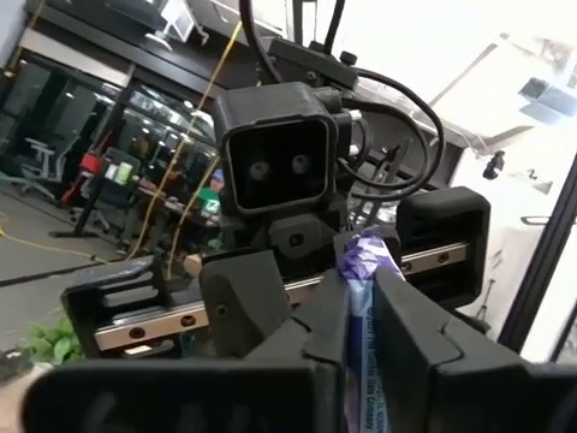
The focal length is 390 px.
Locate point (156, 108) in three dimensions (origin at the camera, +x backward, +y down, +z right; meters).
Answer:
(-5.100, -1.358, -1.642)

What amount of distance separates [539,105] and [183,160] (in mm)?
3951

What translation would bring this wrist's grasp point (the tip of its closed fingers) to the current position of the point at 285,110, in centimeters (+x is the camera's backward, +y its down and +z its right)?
(-4.9, -6.3, -2.2)

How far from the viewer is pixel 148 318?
6.45 inches

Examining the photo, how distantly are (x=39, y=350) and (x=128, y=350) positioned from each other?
457 mm

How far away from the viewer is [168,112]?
200.42 inches

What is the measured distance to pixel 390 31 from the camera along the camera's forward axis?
3.620m

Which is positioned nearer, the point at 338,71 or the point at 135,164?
the point at 338,71

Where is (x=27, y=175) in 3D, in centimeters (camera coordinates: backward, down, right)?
(-521.9, -52.1, -326.9)

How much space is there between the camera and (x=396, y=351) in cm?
7.5

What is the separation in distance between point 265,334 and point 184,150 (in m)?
5.148

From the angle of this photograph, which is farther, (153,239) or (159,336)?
(153,239)

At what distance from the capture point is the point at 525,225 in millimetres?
4624

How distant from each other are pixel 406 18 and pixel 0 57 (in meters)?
4.603

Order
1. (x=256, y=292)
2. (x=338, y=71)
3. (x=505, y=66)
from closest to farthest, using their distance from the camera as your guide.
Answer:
(x=256, y=292)
(x=338, y=71)
(x=505, y=66)

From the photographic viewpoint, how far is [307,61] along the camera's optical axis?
217 millimetres

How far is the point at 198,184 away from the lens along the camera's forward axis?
502.3cm

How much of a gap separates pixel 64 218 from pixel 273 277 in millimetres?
5853

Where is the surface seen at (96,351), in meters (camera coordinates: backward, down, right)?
(-0.159, 0.053, -0.074)

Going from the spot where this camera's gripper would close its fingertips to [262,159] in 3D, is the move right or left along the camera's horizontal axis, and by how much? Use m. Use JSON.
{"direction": "left", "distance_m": 0.031}

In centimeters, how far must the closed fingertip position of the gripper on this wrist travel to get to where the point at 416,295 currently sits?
2.5

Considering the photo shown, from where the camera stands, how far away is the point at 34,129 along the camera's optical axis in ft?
17.038

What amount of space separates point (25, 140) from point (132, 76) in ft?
5.110

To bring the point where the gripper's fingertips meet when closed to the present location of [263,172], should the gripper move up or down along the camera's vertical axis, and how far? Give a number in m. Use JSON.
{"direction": "up", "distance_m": 0.038}

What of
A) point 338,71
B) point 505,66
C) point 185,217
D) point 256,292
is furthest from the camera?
point 185,217

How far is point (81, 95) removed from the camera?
5.156m

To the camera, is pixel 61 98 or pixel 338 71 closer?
pixel 338 71
